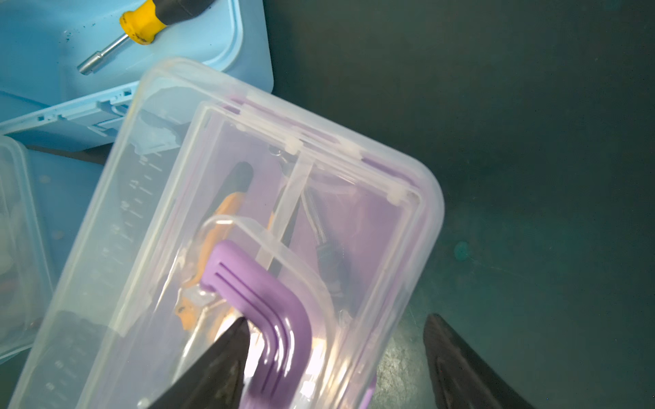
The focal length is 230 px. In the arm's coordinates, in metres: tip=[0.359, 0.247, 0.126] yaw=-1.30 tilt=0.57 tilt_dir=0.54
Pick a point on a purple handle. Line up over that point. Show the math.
Purple handle: at (235, 277)
Where the gripper would land: (351, 274)
Error right in the image ≈ -0.037 m
Error up in the image ≈ 0.022 m
Image right, in the arm's axes = (cos(yaw), sin(yaw)) = (cos(-1.30), sin(-1.30)) = (0.267, -0.964)
Image up, in the arm's axes = (-sin(yaw), cos(yaw)) = (0.964, 0.267)
Move = error right · image right + error up · image up = -0.037 · (0.267, -0.964) + 0.022 · (0.964, 0.267) = (0.011, 0.042) m
Target = tip + move = (0.359, 0.247) + (0.011, 0.042) = (0.370, 0.289) m
Length of the move = √(0.011² + 0.042²) = 0.043 m
Already lined up (within 0.02 m)? 0.043 ≥ 0.02, so no
